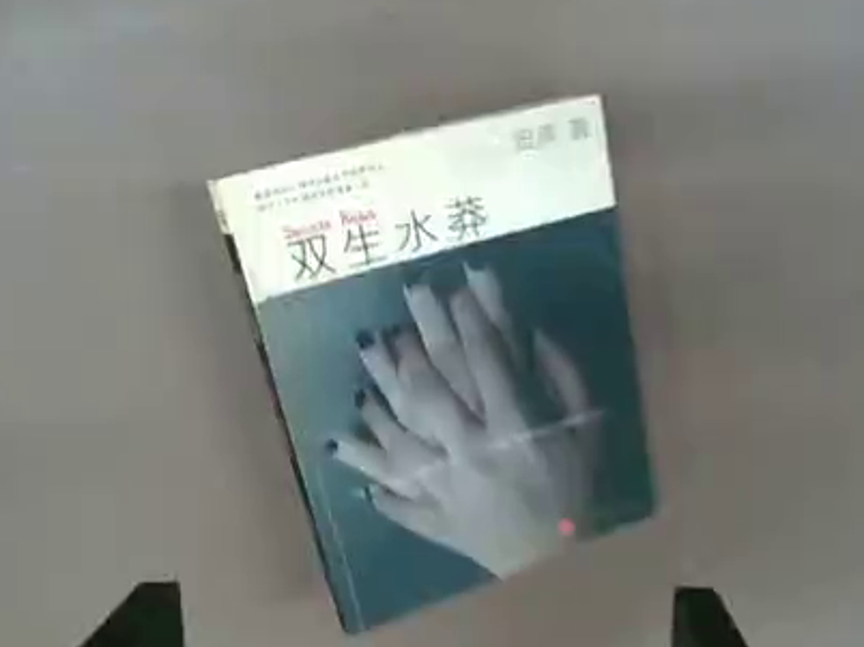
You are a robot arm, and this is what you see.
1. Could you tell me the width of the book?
~16.3 centimeters
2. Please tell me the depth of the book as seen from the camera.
~35.6 centimeters
